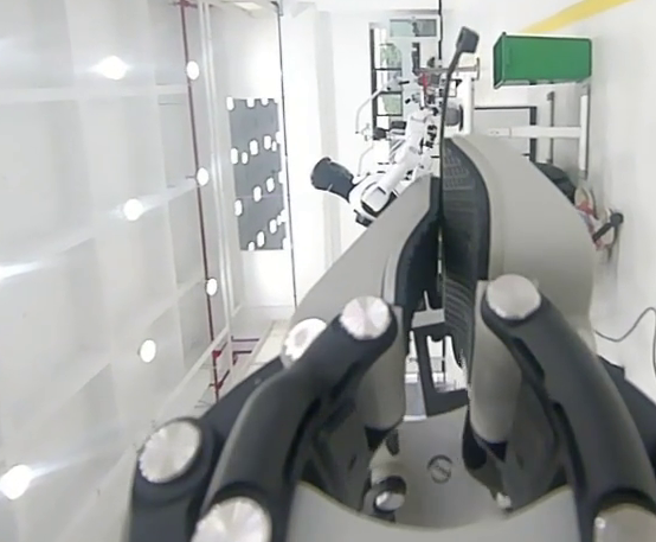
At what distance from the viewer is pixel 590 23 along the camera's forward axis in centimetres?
220.9

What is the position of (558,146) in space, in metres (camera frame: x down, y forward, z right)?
(-0.715, 2.782, 1.331)

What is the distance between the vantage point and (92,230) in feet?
19.01

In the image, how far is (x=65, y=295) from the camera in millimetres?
5569

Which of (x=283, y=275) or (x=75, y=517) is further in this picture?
(x=283, y=275)

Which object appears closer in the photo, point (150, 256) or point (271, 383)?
point (271, 383)

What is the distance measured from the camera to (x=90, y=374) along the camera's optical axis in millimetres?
5826

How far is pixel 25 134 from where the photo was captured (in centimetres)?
506.8

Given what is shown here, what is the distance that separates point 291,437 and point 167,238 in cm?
704.4

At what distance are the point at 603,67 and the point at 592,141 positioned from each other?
0.38 meters

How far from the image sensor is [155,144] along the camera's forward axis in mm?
6552

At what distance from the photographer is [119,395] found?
20.548 feet

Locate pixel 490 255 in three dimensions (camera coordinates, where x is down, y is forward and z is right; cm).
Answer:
(-0.3, 9.4, 3.0)

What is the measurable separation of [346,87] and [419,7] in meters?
1.42

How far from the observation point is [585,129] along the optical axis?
7.784ft

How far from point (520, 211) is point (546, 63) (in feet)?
8.42

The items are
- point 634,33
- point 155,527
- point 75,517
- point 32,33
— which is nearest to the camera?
point 155,527
